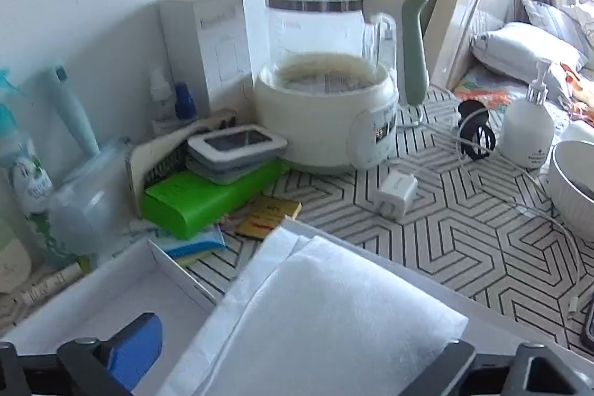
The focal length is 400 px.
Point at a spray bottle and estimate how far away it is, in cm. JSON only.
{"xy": [14, 152], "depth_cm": 30.2}
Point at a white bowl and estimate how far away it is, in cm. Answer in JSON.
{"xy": [587, 164], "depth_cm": 35.3}
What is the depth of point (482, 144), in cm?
45.4
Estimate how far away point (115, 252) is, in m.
0.357
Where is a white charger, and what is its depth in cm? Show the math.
Location: (396, 195)
Edges: (379, 186), (412, 202)
Apparent span = sqrt((412 - 379)^2 + (202 - 186)^2) = 37 px
Actual span ≈ 3.7 cm
Distance from the camera = focal length * actual span / apparent span = 400 * 3.7 / 37 = 40.0 cm
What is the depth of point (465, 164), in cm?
45.1
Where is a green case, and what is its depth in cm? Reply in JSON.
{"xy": [184, 202], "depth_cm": 35.0}
